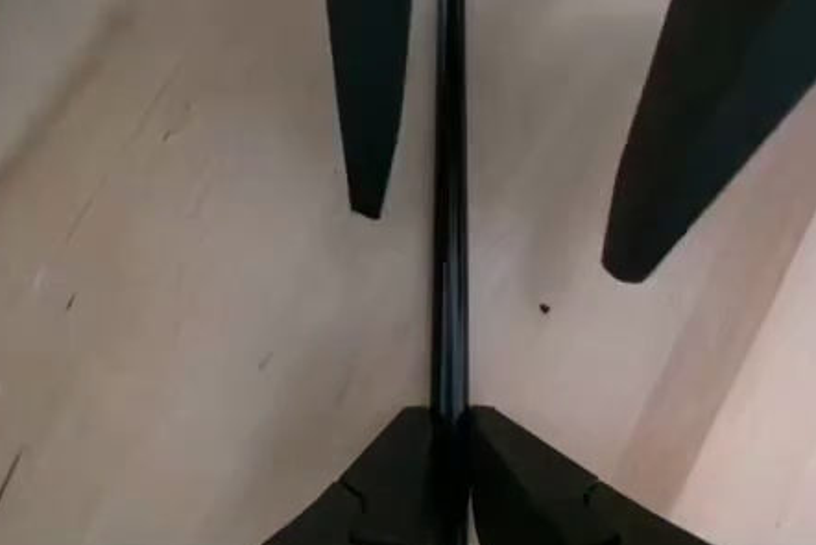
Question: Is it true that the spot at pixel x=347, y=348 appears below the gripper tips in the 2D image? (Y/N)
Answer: N.

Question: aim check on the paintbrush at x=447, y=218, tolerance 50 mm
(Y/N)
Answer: Y.

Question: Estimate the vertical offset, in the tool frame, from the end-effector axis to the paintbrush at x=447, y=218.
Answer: 1.5 in up.

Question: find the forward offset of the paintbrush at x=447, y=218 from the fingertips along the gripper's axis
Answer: 0.5 in.

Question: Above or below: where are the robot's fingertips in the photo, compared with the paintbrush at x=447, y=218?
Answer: Below.

